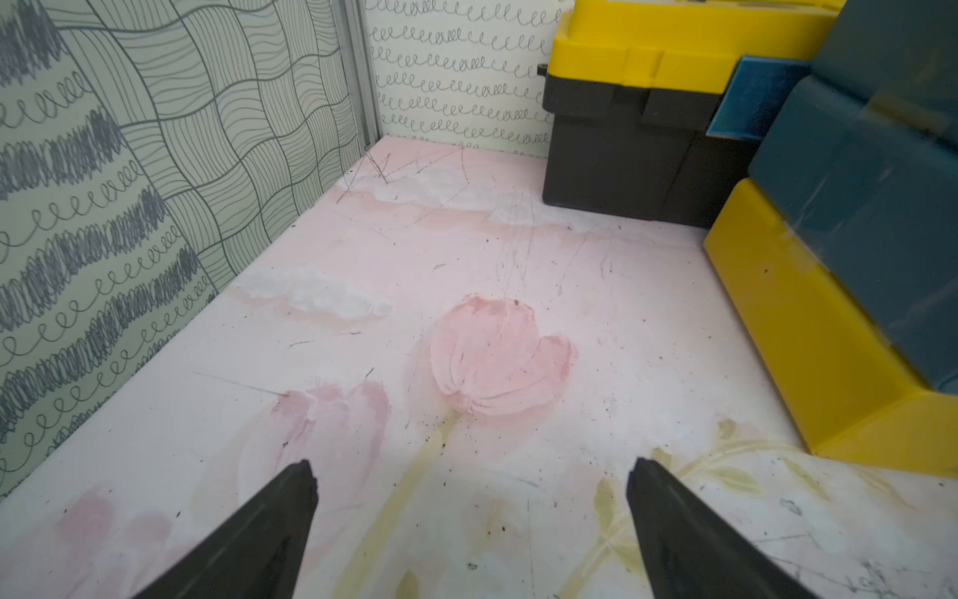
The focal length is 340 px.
L/R offset to the yellow lowest drawer at pixel <869, 417> (centimeters; positive means right) ... 21
viewer distance to the yellow lowest drawer at pixel <869, 417> (centimeters) ... 18
